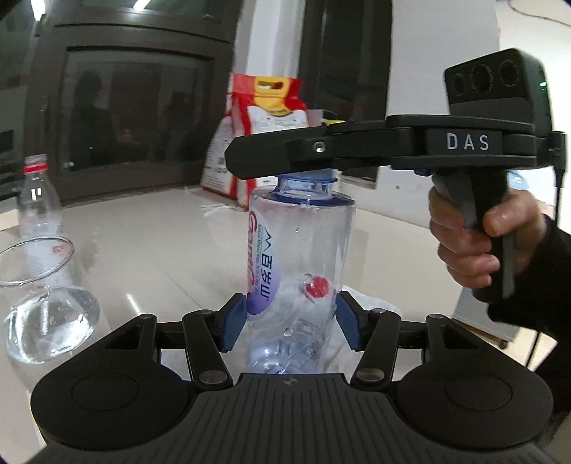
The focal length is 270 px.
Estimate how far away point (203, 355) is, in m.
0.07
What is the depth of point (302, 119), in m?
0.70
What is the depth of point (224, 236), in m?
0.49
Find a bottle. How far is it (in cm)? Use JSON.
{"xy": [300, 223], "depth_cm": 11.6}
